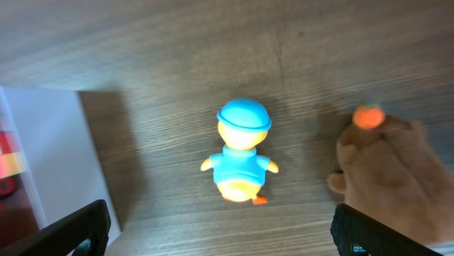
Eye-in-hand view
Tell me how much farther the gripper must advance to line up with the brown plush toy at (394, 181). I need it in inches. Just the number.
2.8

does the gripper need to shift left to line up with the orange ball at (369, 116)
No.

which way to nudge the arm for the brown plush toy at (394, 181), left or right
right

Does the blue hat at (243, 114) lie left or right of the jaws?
right

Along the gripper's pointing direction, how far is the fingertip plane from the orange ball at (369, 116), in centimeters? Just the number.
11.4

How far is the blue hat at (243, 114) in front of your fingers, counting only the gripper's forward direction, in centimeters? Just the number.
13.0

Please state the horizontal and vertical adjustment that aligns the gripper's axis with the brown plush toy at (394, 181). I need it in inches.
right by 5.1 and down by 1.5

